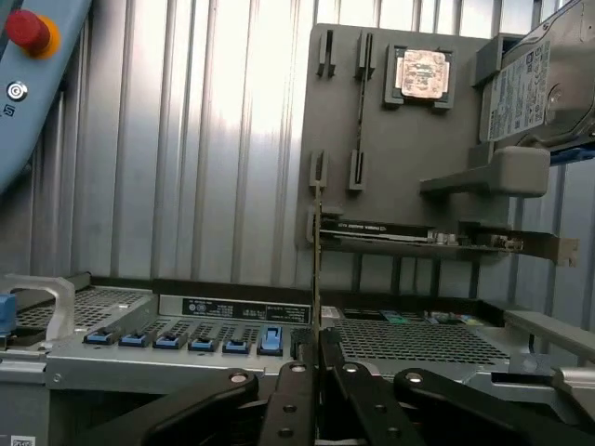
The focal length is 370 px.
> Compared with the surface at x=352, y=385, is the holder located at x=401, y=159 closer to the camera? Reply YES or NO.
NO.
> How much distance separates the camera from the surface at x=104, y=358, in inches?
Approx. 7.6 inches.
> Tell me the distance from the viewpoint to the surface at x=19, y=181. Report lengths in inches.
Approx. 13.7 inches.
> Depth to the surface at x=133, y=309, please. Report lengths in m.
Approx. 0.289 metres.
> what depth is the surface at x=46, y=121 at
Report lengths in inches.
Approx. 13.7 inches.
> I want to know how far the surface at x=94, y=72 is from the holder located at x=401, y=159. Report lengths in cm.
Approx. 30.7 centimetres.
